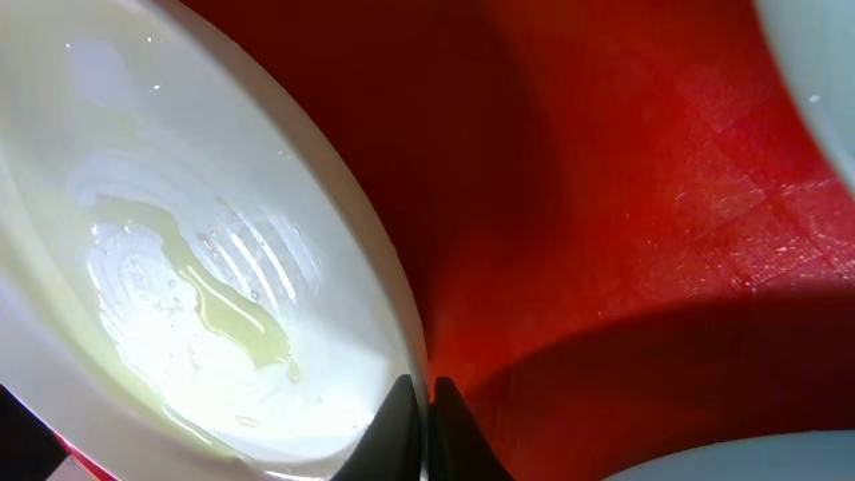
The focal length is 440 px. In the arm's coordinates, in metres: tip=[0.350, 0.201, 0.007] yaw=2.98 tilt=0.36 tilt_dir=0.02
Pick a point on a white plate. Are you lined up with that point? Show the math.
White plate: pixel (150, 120)
Where the gripper would land: (440, 360)
Error right in the image ≈ -0.072 m
Error up in the image ≈ 0.052 m
Image right, in the arm's axes = (cos(yaw), sin(yaw)) = (cos(2.98), sin(2.98)) = (-0.987, 0.161)
Image up, in the arm's axes = (-sin(yaw), cos(yaw)) = (-0.161, -0.987)
Move = error right × image right + error up × image up = -0.072 × (-0.987, 0.161) + 0.052 × (-0.161, -0.987) = (0.063, -0.063) m
New position = tip + move = (0.350, 0.201) + (0.063, -0.063) = (0.413, 0.138) m
Distance to move = √(0.063² + (-0.063)²) = 0.089 m
Lined up (within 0.02 m)? 0.089 ≥ 0.02, so no
